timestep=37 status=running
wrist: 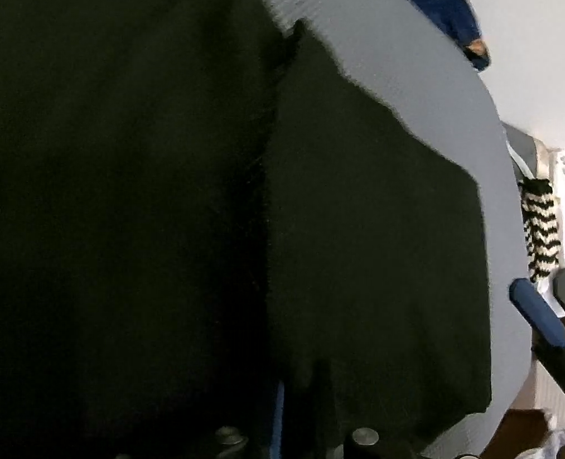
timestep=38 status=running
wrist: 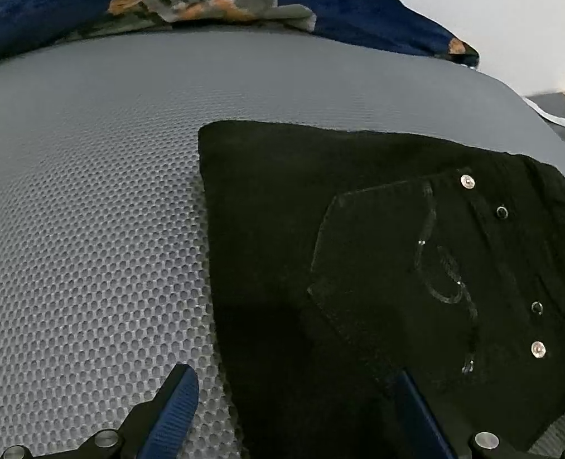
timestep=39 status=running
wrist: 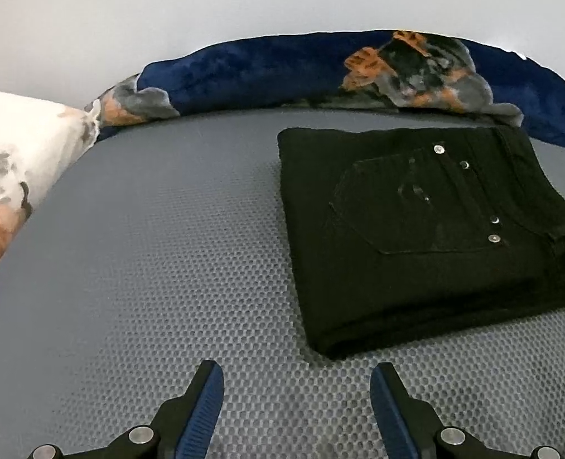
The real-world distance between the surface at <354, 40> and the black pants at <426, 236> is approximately 32.7 cm.
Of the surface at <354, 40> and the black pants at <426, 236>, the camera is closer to the black pants at <426, 236>.
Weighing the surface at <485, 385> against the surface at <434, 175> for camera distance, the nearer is the surface at <485, 385>.
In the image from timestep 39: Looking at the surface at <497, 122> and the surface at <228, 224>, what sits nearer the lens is the surface at <228, 224>.
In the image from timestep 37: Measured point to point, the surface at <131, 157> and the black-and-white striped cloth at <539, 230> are 88.2 cm apart.
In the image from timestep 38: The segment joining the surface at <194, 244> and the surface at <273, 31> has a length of 38.1 cm.
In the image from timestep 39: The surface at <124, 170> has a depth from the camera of 40.4 cm.
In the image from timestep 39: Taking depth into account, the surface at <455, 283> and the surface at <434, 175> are 11.7 cm apart.
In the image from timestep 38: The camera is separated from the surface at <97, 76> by 29.6 cm.
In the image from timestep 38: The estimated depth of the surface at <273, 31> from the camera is 43.3 cm.
